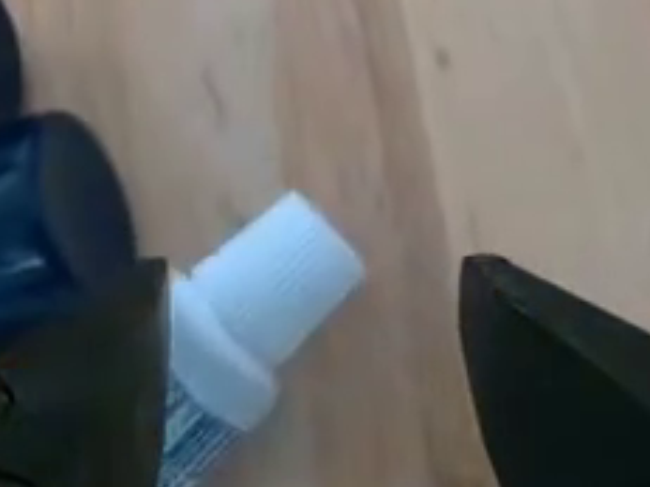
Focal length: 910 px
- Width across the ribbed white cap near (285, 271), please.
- The real-world width of the ribbed white cap near (285, 271) is close to 1.9cm.
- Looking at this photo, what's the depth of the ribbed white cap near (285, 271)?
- From the viewpoint of this photo, the ribbed white cap near (285, 271) is 11.8cm away.
